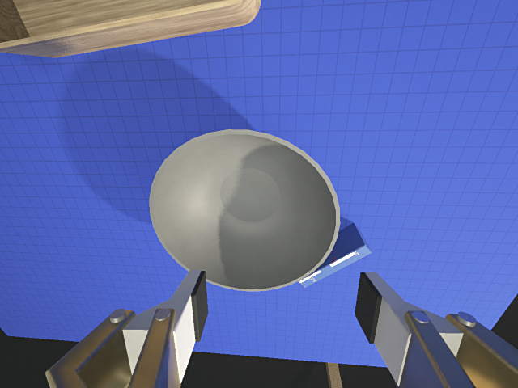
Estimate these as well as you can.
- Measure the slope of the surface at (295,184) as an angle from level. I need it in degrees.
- 40°
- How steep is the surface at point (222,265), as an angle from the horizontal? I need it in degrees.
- 66°
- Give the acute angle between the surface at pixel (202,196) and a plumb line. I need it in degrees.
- 52°
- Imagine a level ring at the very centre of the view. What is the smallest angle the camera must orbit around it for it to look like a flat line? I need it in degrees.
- 63°
